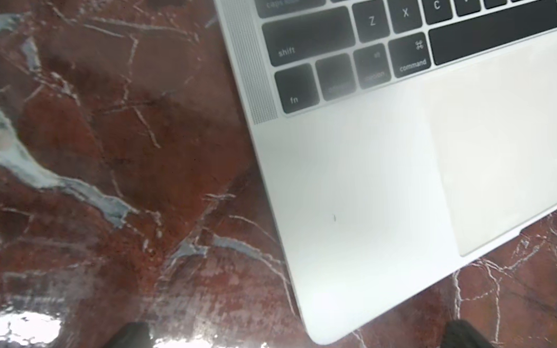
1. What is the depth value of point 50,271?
about 0.133 m
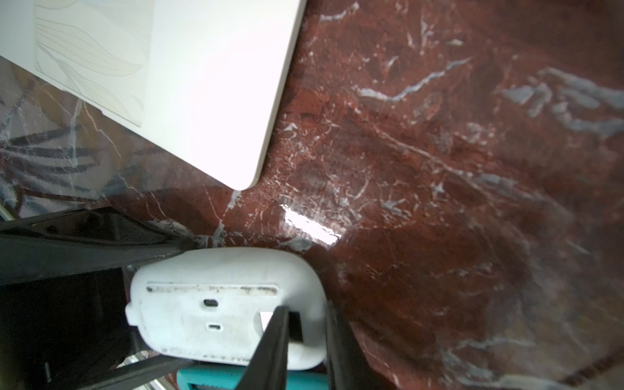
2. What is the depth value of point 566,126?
about 0.067 m
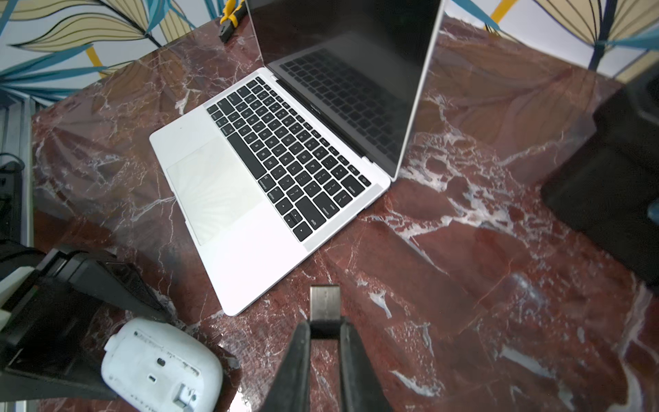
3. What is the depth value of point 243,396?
about 0.195 m
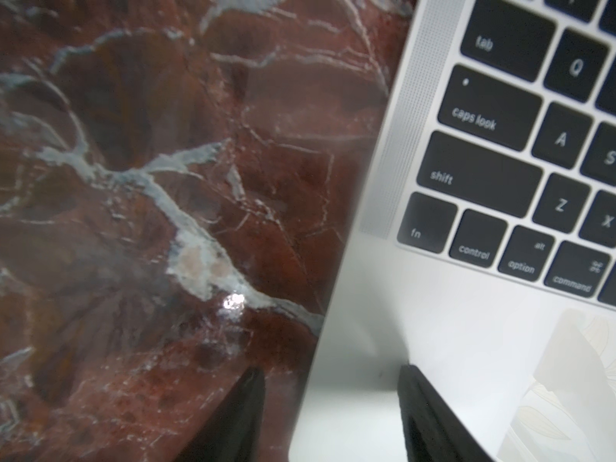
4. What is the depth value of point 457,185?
about 0.080 m
